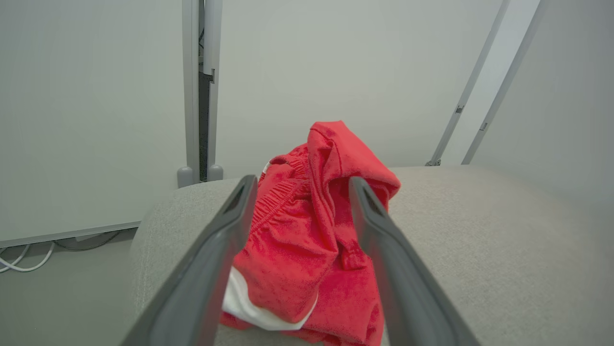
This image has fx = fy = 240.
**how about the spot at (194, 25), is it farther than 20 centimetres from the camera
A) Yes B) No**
A

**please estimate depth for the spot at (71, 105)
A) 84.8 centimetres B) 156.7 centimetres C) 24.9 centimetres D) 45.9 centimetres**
D

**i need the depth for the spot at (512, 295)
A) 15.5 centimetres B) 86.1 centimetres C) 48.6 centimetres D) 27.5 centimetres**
D

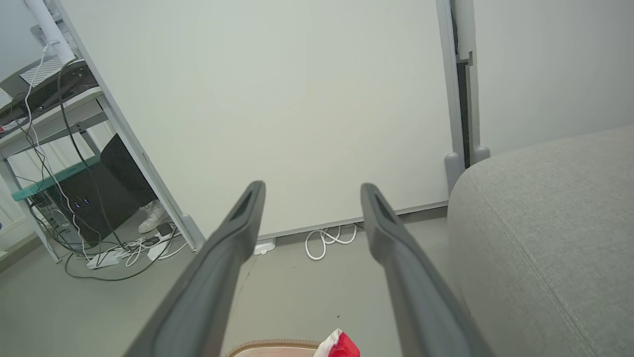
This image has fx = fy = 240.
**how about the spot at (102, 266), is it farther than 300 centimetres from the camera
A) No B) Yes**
A

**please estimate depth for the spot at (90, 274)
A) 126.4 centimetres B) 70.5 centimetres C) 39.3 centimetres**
A

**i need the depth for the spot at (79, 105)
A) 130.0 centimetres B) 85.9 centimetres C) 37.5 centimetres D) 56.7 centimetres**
B

